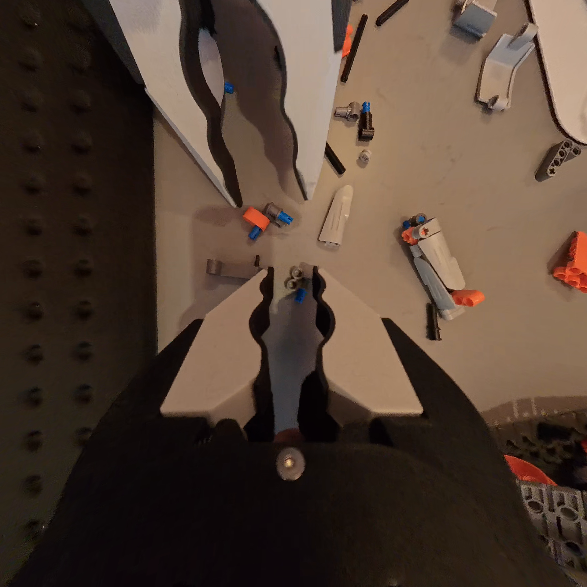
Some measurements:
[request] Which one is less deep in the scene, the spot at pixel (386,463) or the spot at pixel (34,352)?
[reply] The spot at pixel (386,463) is closer.
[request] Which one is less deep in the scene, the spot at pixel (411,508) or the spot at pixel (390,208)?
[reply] The spot at pixel (411,508) is closer.
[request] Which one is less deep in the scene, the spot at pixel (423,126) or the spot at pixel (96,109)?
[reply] The spot at pixel (96,109) is closer.
